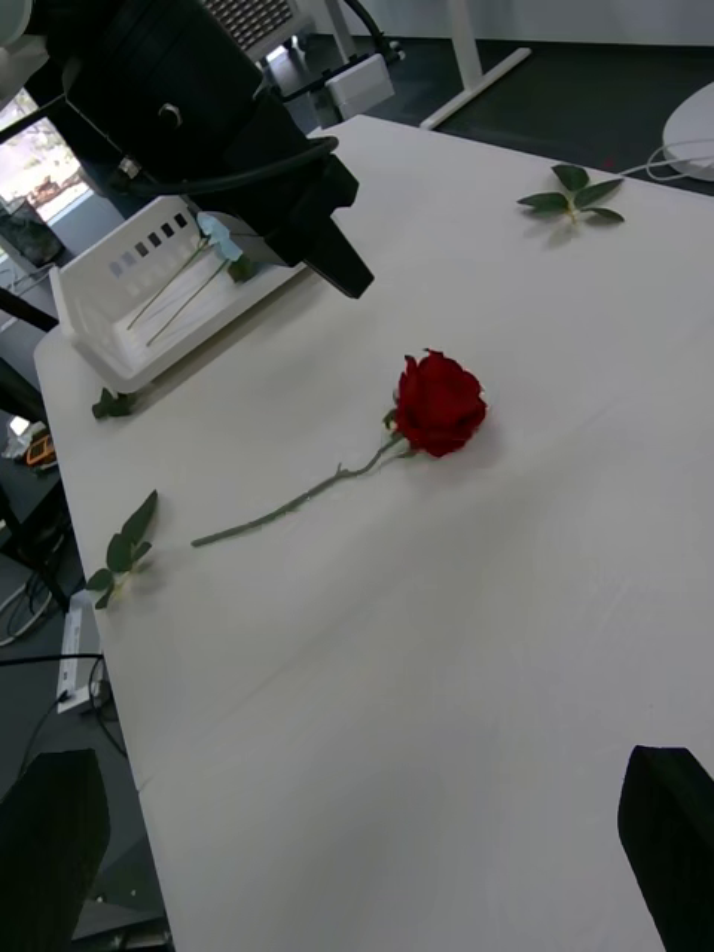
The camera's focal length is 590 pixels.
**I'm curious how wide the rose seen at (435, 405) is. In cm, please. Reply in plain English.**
For the rose seen at (435, 405), the width is 7.5 cm.

